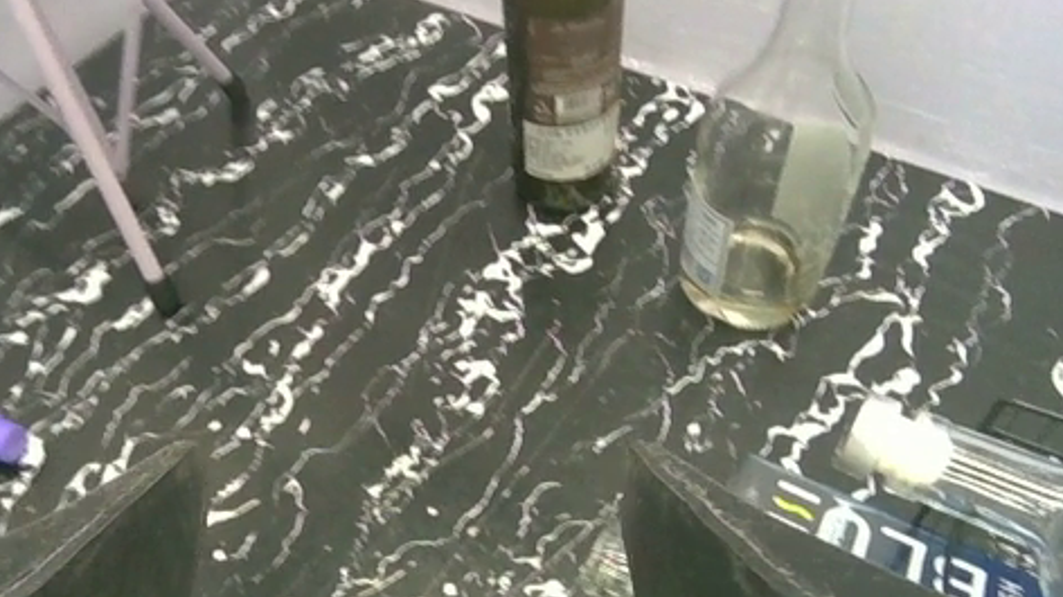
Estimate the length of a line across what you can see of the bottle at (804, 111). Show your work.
Real span ≈ 8.0 cm
Edge pixels: (724, 82), (870, 135)
Span in the image = √((870 − 724)² + (135 − 82)²) = 155 px
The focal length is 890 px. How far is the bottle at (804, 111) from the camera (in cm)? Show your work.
Distance from the camera = focal length × real span ÷ span in the image = 890 × 8.0 ÷ 155 = 45.9 cm
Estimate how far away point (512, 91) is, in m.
0.578
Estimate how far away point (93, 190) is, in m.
0.723
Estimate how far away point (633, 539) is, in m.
0.139
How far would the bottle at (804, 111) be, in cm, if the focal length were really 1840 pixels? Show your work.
Distance from the camera = focal length × real span ÷ span in the image = 1840 × 8.0 ÷ 155 = 95.0 cm
